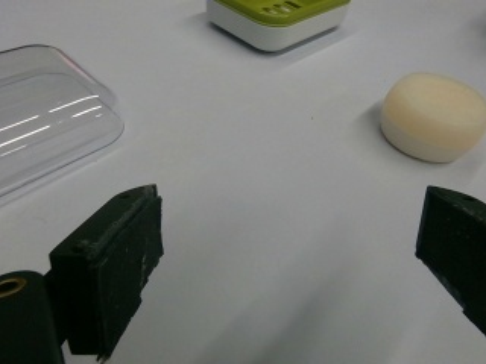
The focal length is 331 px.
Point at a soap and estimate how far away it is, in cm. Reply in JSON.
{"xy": [434, 116], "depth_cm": 20.8}
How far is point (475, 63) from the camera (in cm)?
33.8
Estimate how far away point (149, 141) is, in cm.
20.8
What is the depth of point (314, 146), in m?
0.225
